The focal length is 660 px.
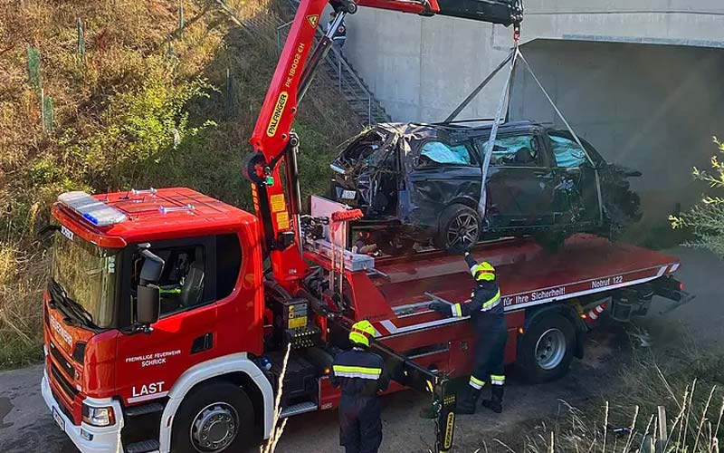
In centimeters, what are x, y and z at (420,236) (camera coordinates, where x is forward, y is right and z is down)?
(788, 69, 11)

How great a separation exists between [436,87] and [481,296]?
8855mm

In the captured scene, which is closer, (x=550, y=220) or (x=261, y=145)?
(x=261, y=145)

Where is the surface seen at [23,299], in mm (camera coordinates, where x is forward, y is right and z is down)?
(8969, -4593, 987)

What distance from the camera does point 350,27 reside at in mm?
18109

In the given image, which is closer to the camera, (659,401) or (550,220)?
(659,401)

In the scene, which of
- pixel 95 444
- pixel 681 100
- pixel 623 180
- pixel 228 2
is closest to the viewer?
pixel 95 444

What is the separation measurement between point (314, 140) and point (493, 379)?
8.62m

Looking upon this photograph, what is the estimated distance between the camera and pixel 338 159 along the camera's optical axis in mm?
8500

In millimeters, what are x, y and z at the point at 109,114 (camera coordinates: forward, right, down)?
(12828, -4903, -2166)

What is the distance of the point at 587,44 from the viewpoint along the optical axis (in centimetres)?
1323

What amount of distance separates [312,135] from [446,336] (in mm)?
8542

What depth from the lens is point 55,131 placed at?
499 inches

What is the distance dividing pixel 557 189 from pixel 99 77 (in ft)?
32.5

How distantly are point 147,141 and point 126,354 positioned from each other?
24.8ft

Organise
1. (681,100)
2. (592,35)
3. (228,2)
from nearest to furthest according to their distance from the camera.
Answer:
(592,35), (681,100), (228,2)

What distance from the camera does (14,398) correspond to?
732cm

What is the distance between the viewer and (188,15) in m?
16.9

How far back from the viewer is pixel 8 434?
257 inches

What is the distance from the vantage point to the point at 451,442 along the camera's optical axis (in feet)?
19.3

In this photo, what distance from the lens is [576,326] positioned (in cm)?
816

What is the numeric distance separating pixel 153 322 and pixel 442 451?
2.72 m
